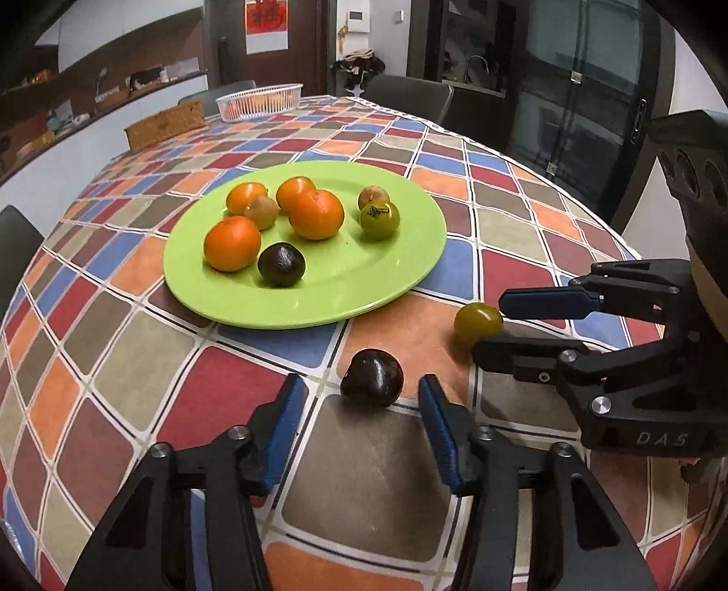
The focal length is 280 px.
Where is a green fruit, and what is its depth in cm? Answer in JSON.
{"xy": [478, 324], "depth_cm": 13.3}
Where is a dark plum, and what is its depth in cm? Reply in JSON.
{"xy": [372, 378], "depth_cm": 11.5}
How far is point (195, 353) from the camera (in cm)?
14.1
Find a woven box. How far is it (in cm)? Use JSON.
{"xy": [165, 123], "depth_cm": 52.6}
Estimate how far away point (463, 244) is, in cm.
21.3
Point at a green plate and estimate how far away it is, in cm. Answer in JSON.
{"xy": [410, 268], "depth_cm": 16.4}
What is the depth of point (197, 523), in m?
0.082
